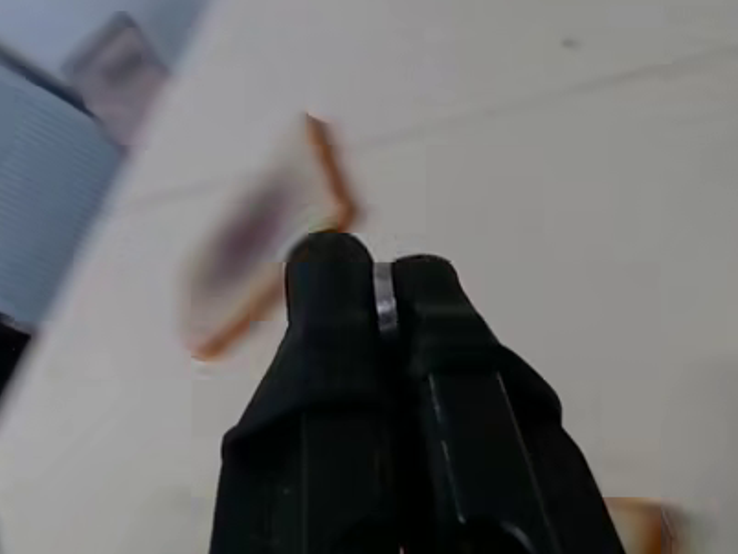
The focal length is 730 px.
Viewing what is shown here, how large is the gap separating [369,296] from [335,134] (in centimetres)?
34.1

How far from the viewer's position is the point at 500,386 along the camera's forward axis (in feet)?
0.229

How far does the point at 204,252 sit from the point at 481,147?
211 millimetres

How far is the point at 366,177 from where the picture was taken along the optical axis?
36.5 cm

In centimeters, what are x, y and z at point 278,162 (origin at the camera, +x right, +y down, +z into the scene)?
(-5.5, -6.8, 42.6)

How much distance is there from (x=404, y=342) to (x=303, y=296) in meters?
0.014

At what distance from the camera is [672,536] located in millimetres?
181

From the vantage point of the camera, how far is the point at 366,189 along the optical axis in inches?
14.14

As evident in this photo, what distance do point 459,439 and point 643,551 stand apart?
0.140 metres

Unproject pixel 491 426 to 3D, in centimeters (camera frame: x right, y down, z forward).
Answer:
(1.0, 1.3, 6.5)

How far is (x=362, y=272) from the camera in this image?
0.295 ft

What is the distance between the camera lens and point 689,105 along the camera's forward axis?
236mm

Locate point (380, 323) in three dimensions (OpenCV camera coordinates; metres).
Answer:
(0.001, 0.005, 0.084)

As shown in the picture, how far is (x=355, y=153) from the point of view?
38.6cm

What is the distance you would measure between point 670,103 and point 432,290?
0.623 ft

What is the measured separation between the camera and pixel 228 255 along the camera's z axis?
0.420 metres

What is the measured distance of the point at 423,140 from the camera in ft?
1.121
